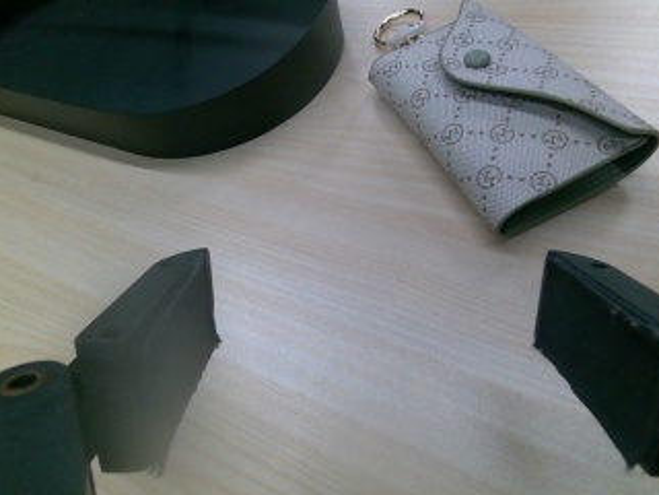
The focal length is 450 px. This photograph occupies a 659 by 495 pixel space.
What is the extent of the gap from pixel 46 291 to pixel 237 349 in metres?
0.097

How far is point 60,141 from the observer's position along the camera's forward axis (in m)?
0.251

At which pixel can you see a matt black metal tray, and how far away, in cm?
[206,114], 20.0 cm

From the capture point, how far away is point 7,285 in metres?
0.200

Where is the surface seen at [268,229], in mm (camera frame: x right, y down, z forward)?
(-25, -7, 187)

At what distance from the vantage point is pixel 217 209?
199mm

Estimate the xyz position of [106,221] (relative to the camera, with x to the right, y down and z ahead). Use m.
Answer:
(-0.104, -0.012, 0.209)

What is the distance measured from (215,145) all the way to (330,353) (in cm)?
11.9

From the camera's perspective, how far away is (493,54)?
0.583ft

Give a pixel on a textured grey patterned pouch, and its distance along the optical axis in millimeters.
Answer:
(515, 133), 160 millimeters

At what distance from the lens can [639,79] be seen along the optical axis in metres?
0.190

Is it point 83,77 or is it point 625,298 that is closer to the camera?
point 625,298

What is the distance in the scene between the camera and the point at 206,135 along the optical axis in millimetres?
209

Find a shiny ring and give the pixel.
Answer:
(398, 25)

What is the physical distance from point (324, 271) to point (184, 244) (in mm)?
65

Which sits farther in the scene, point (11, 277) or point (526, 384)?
point (11, 277)

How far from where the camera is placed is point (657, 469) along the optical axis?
0.067m

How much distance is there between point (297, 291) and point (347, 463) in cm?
6.1

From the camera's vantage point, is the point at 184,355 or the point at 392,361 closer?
the point at 184,355

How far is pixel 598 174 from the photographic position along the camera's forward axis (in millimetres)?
162
